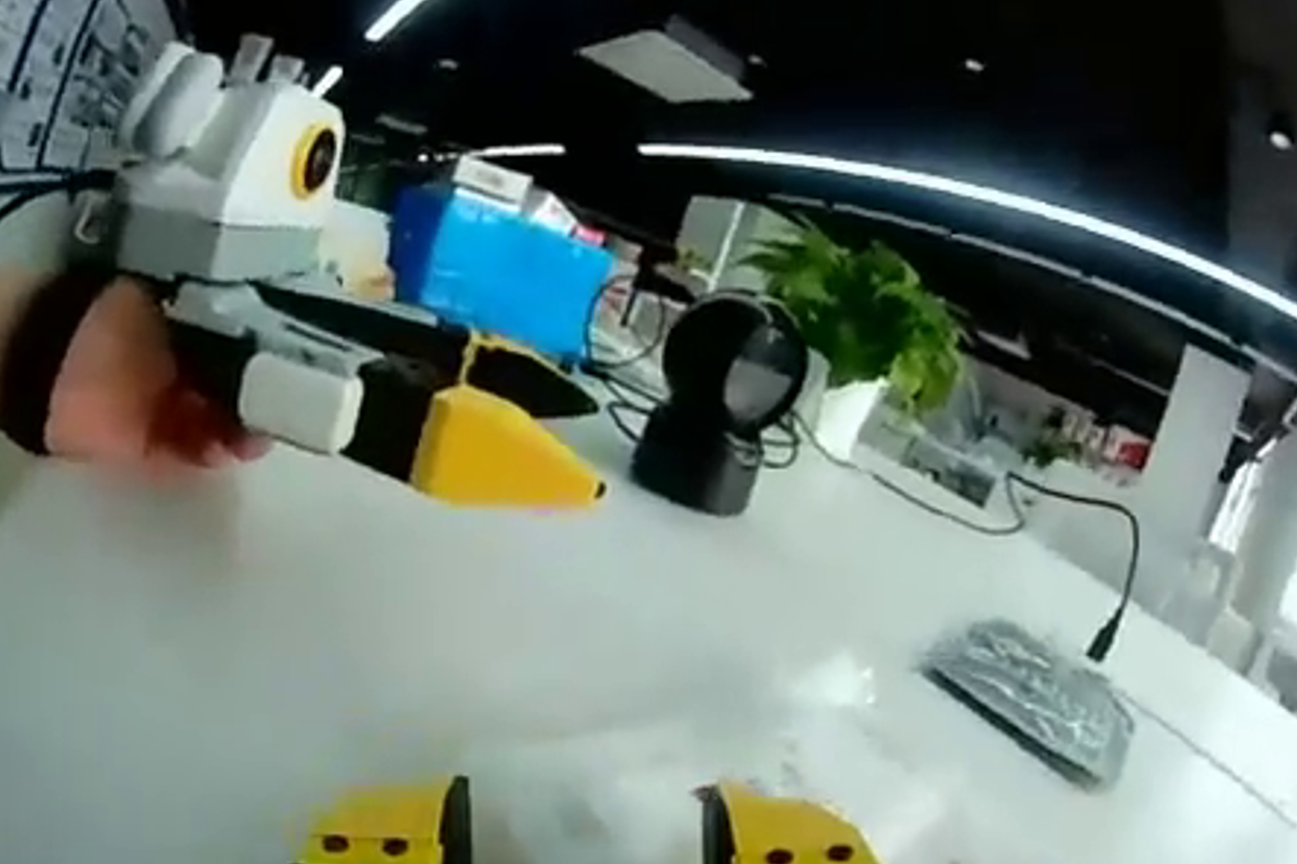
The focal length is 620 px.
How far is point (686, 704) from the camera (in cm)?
19.1
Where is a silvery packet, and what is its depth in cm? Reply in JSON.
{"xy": [1046, 698], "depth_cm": 26.1}
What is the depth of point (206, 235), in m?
0.138
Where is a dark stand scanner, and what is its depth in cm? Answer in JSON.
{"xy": [709, 417], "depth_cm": 37.6}
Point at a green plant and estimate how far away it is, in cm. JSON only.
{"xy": [856, 308], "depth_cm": 76.2}
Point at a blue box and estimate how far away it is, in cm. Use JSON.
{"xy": [496, 265], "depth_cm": 60.0}
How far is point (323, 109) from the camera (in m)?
0.161
